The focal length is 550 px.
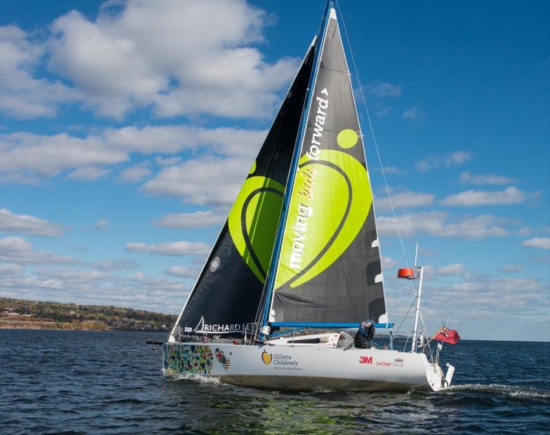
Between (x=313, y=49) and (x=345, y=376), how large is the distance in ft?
42.5

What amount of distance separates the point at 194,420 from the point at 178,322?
765 centimetres

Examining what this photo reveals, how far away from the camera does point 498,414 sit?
645 inches

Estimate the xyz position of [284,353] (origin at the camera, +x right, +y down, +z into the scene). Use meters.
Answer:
(0.29, 4.31, 17.50)

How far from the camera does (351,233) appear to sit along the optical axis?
2041 centimetres

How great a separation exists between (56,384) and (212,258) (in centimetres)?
763

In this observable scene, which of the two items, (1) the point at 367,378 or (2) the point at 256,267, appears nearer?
(1) the point at 367,378

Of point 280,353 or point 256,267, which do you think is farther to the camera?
point 256,267

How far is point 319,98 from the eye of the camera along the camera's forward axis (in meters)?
20.9

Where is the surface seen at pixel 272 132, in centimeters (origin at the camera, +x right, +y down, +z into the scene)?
(-10, -346, 2259)

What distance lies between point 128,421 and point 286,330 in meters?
6.94

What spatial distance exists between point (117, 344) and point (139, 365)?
123 feet

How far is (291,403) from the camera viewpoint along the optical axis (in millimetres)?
16219

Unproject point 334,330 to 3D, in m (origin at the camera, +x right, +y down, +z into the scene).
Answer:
(2.18, 4.16, 20.28)

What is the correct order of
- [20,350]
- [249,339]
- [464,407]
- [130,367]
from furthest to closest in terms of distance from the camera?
[20,350] → [130,367] → [249,339] → [464,407]

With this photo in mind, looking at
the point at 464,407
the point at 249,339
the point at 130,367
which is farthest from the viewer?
the point at 130,367

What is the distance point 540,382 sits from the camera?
90.3ft

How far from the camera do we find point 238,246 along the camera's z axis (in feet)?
71.6

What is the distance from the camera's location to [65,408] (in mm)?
15953

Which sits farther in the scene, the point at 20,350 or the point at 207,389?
the point at 20,350

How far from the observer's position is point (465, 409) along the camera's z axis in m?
16.7

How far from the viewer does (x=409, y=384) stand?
17.3m

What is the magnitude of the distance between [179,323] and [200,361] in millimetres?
2640
